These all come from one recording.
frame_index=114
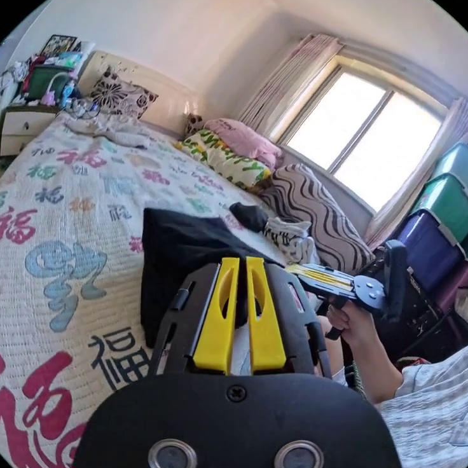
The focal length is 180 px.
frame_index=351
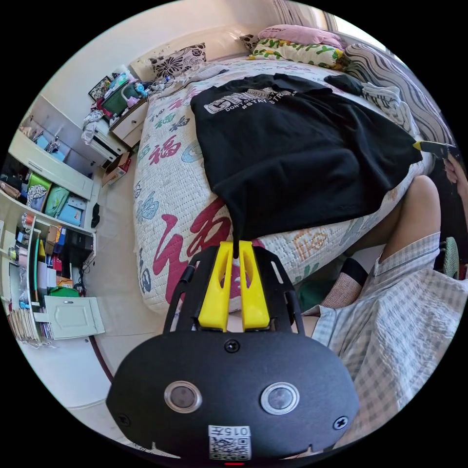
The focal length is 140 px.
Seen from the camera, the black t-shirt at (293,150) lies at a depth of 0.20 meters.
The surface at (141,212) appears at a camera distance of 0.26 meters.
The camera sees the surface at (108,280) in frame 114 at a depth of 0.24 meters.
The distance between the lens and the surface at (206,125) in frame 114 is 1.69 meters.
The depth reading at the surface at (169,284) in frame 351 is 0.19 meters.
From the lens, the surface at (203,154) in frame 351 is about 0.25 meters away.
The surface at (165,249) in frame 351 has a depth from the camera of 0.21 meters.
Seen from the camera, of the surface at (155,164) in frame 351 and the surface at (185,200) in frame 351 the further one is the surface at (155,164) in frame 351.
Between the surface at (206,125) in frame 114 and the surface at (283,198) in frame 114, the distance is 1.18 meters.
